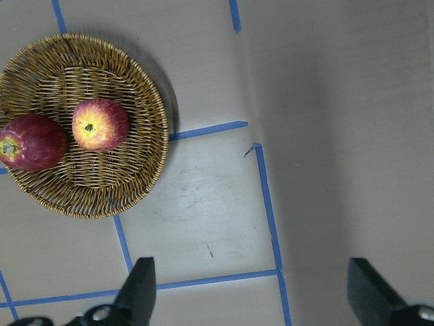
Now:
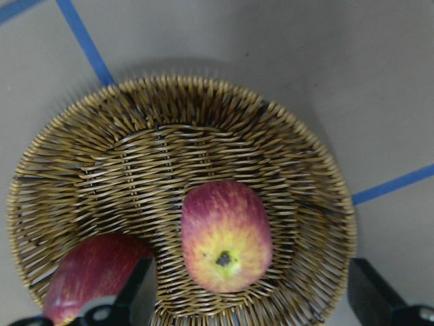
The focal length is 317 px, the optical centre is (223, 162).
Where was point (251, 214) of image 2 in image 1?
[108, 109]
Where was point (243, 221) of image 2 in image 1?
[102, 110]
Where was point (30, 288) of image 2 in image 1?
out of view
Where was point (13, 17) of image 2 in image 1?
out of view
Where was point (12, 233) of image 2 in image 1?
out of view
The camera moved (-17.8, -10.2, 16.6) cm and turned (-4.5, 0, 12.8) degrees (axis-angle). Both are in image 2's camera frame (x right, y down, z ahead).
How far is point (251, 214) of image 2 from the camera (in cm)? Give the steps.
In image 1: (108, 109)
Lens distortion: small
With the camera's turn undone = (108, 109) rotated by (4.5, 0, -12.8) degrees = (95, 111)
Shift in x = 95 − 251 = -156 px
Pixels from centre = 95 − 223 = -128 px
Depth = (focal length × move right − pixels from centre × move ahead) / shift = (317 × (-17.8) − (-128) × 16.6) / (-156) = (-5642.6 − (-2124.8)) / (-156) = -3517.8 / (-156) = 22.6 cm
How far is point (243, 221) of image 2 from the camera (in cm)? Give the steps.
In image 1: (102, 110)
Lens distortion: small
With the camera's turn undone = (102, 110) rotated by (4.5, 0, -12.8) degrees = (89, 113)
Shift in x = 89 − 243 = -154 px
Pixels from centre = 89 − 223 = -134 px
Depth = (focal length × move right − pixels from centre × move ahead) / shift = (317 × (-17.8) − (-134) × 16.6) / (-154) = (-5642.6 − (-2224.4)) / (-154) = -3418.2 / (-154) = 22.2 cm
